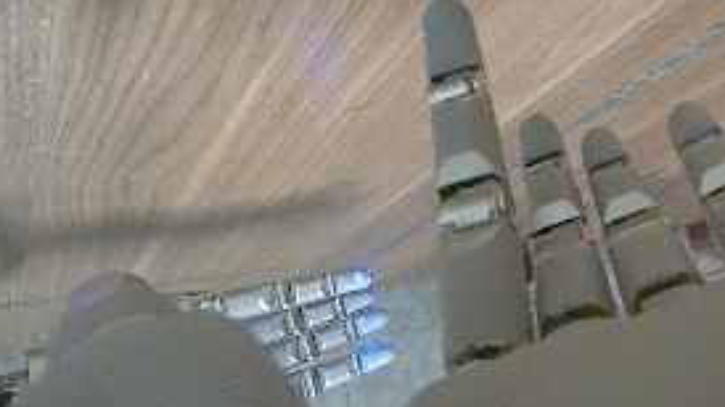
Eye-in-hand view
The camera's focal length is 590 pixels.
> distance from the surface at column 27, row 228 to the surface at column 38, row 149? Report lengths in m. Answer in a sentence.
A straight line from the surface at column 27, row 228 to the surface at column 38, row 149 would be 0.119 meters long.
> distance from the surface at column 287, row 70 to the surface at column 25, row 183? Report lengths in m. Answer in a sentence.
A straight line from the surface at column 287, row 70 to the surface at column 25, row 183 would be 0.163 meters long.
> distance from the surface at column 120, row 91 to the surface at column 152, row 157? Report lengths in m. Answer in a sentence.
A straight line from the surface at column 120, row 91 to the surface at column 152, row 157 would be 0.075 meters long.
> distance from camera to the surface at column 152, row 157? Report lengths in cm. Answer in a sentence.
The camera is separated from the surface at column 152, row 157 by 36.3 centimeters.
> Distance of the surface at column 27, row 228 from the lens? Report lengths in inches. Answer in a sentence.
The depth of the surface at column 27, row 228 is 17.1 inches.
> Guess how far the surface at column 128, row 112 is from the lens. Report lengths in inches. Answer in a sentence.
Measured from the camera, the surface at column 128, row 112 is 12.3 inches away.
